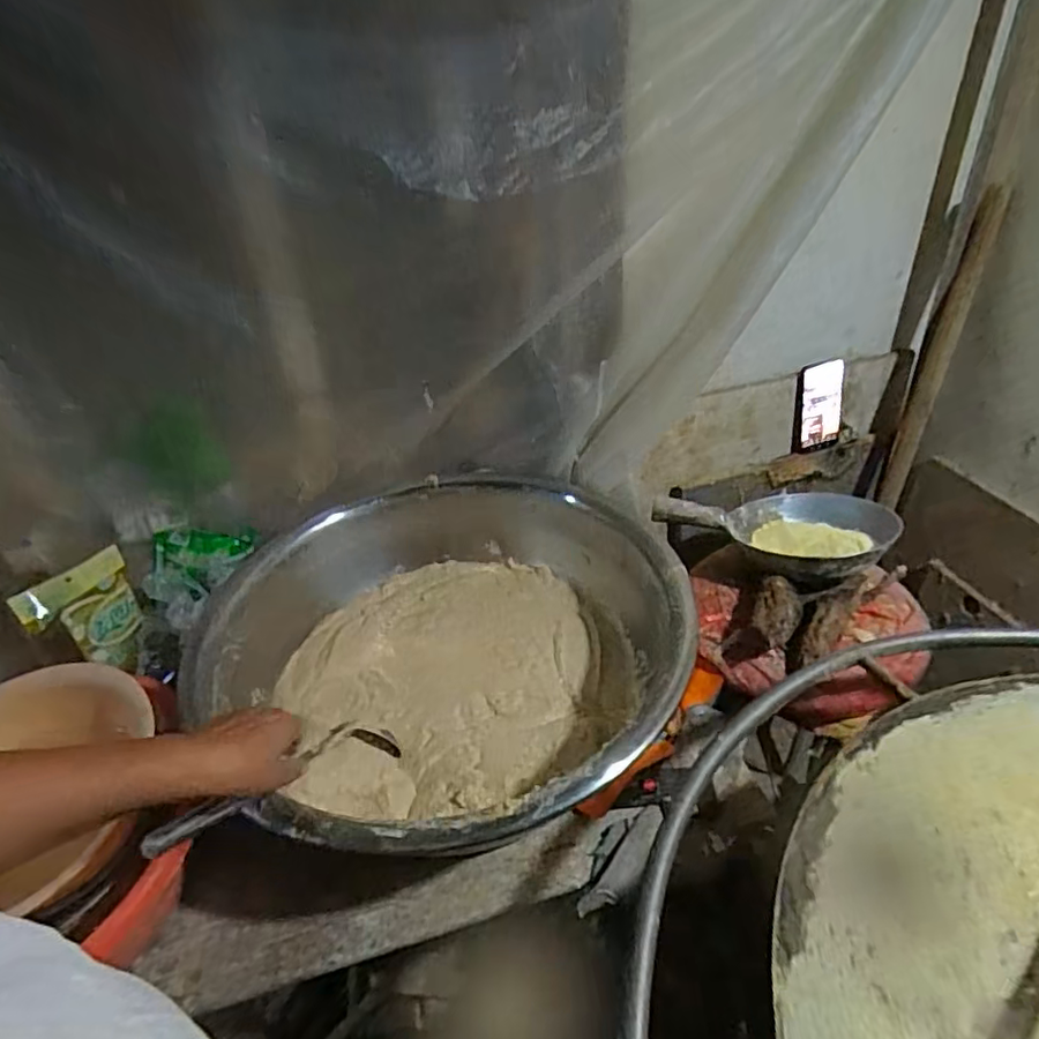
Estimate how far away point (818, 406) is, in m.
1.118
